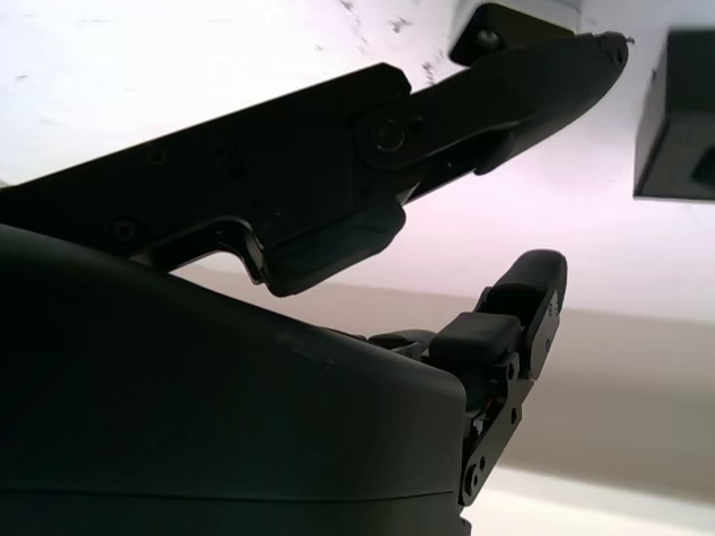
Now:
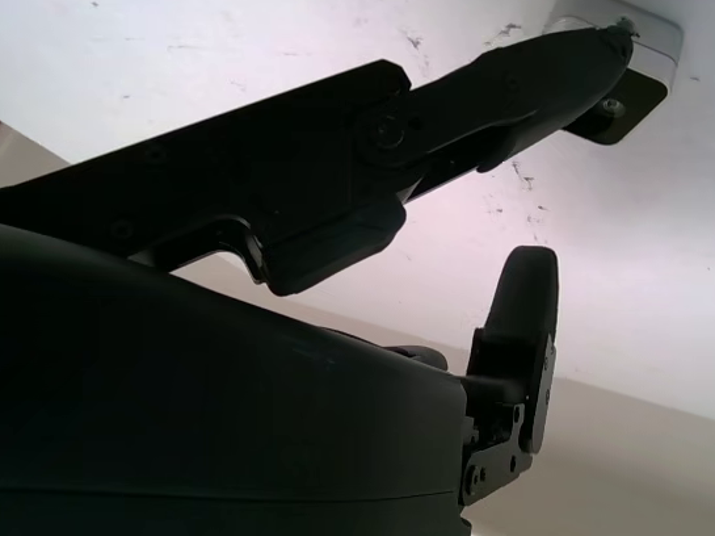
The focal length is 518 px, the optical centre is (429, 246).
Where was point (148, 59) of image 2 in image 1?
[53, 35]
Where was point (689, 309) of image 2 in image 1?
[597, 218]
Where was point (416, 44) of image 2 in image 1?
[349, 6]
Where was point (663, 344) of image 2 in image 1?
[577, 253]
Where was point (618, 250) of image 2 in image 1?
[536, 174]
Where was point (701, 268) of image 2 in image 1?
[605, 181]
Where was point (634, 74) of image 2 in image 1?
[549, 25]
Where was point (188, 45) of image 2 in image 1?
[103, 19]
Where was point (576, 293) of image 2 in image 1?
[500, 218]
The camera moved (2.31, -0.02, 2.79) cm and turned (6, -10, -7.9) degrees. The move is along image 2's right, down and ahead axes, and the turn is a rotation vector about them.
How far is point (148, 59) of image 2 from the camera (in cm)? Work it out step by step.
In image 1: (53, 35)
Lens distortion: small
Without the rotation = (53, 35) rotated by (-6, 10, 7.9) degrees = (211, 75)
Disparity in x = 211 - 148 = 63 px
Pixels from centre = 211 - 429 = -218 px
Depth = (focal length * move right - pixels from centre * move ahead) / disparity = (518 * 2.31 - (-218) * 2.79) / 63 = (1196.58 - (-608.22)) / 63 = 1804.8 / 63 = 28.6 cm
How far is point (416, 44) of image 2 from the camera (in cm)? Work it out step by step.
In image 1: (349, 6)
Lens distortion: small
Without the rotation = (349, 6) rotated by (-6, 10, 7.9) degrees = (470, 68)
Disparity in x = 470 - 416 = 54 px
Pixels from centre = 470 - 429 = 41 px
Depth = (focal length * move right - pixels from centre * move ahead) / disparity = (518 * 2.31 - 41 * 2.79) / 54 = (1196.58 - 114.39) / 54 = 1082.19 / 54 = 20.0 cm
